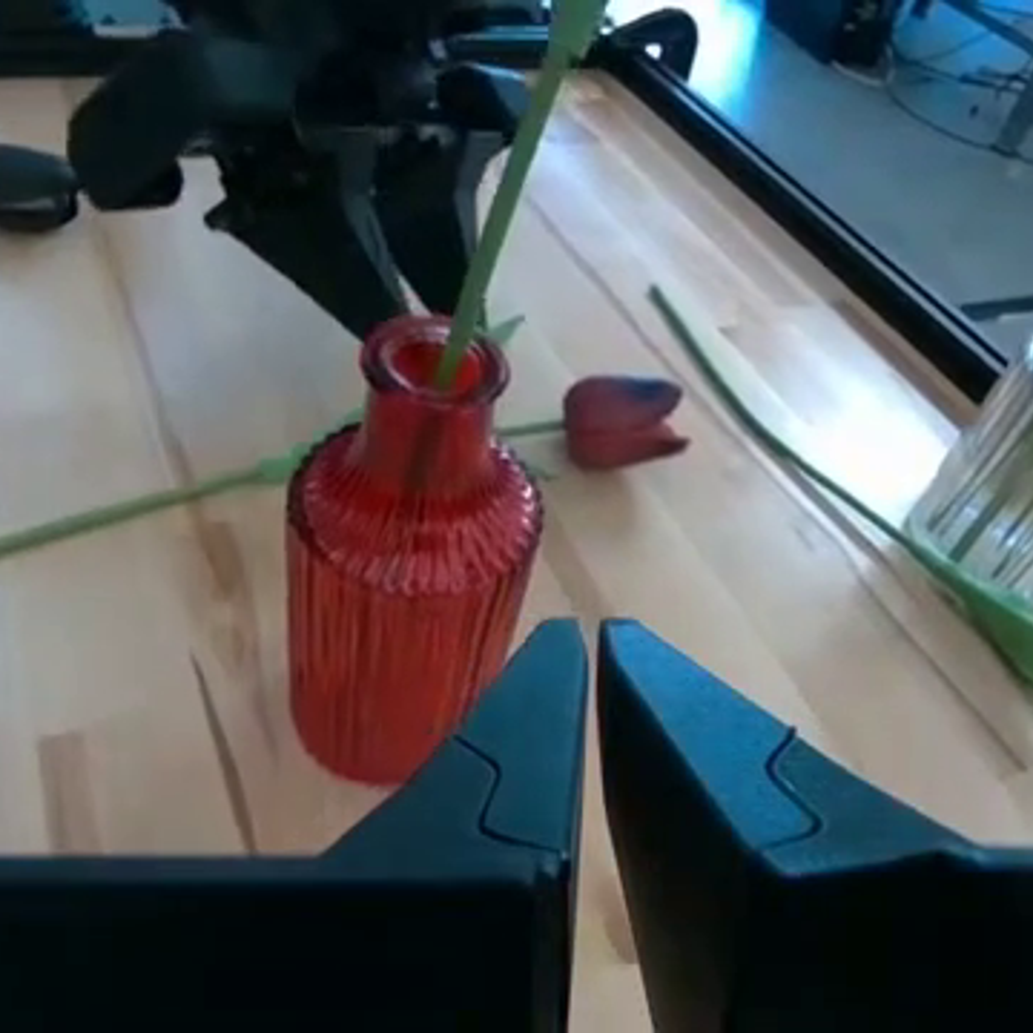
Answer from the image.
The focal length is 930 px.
the maroon tulip near 618,406 width - 0.04 metres.
the red vase or the maroon tulip near 618,406 nearer camera - The red vase.
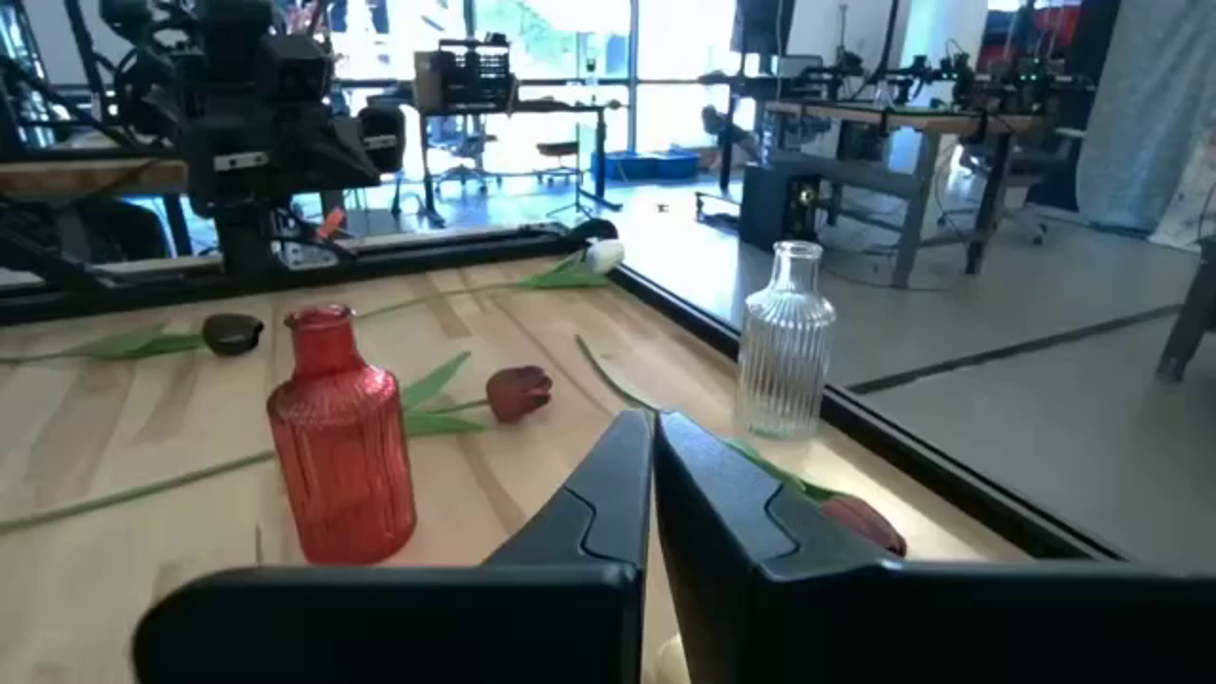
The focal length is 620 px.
the red tulip near 517,386 width - 0.04 metres.
the red vase or the leaf near 432,382 nearer camera - The red vase.
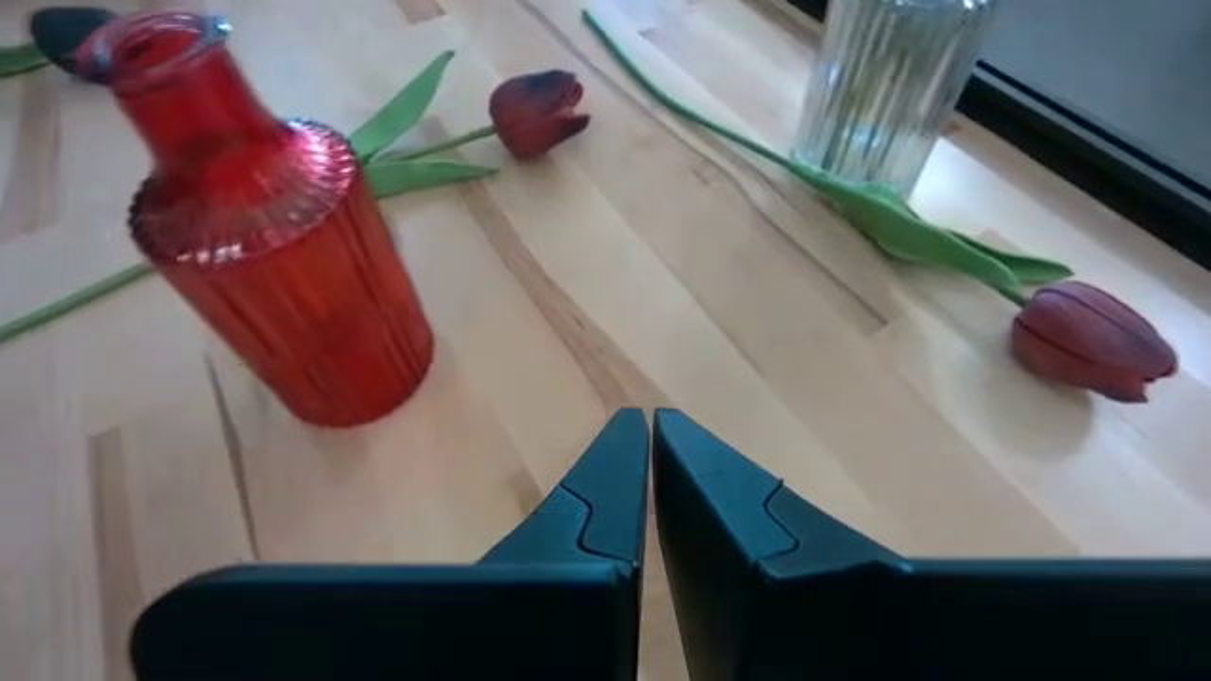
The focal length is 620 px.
the flower near 1087,343 width - 0.03 metres.
the long leaf near 398,116 or the flower near 1087,343 nearer camera - The flower.
